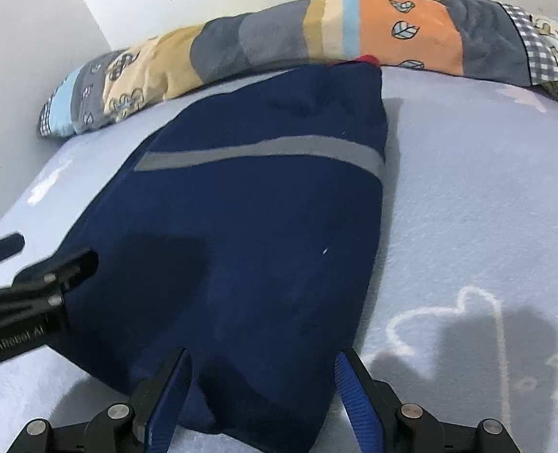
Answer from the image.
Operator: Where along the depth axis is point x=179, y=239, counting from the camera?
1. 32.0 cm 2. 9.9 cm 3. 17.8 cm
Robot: 3.
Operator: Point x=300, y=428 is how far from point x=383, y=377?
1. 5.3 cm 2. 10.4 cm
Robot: 1.
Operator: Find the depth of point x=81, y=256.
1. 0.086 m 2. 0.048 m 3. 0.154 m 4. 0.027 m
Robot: 3.
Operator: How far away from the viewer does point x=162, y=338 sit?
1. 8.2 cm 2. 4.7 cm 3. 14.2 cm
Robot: 3.
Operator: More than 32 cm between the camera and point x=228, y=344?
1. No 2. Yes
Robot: 1.
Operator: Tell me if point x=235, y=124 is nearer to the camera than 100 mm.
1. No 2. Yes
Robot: 1.
